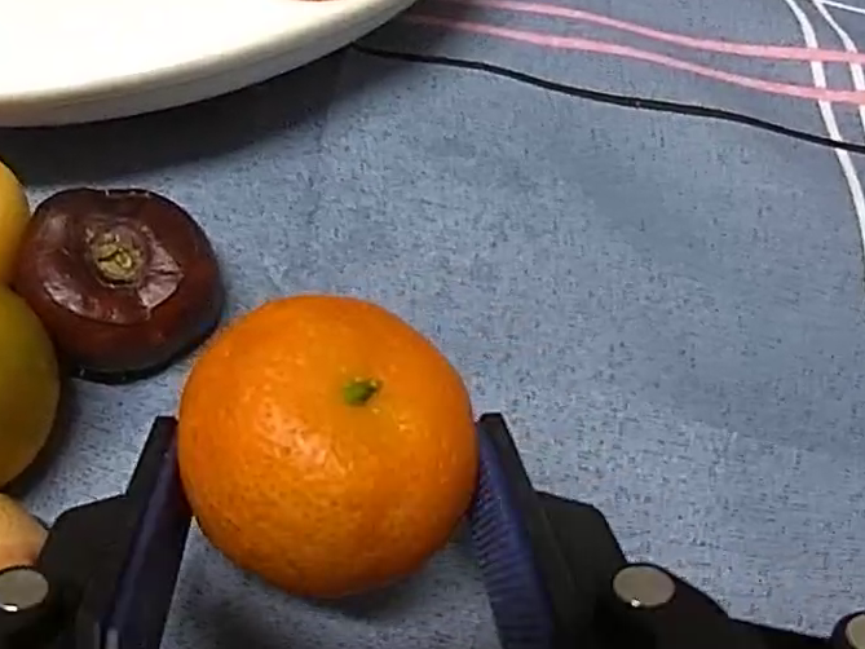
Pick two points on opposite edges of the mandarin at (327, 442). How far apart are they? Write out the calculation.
Real size: about 4.3 cm
Endpoints: (327, 296), (327, 596)
Apparent size = 596 - 296 = 300 px
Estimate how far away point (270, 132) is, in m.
0.199
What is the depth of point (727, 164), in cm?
18.7
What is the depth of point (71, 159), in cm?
19.4
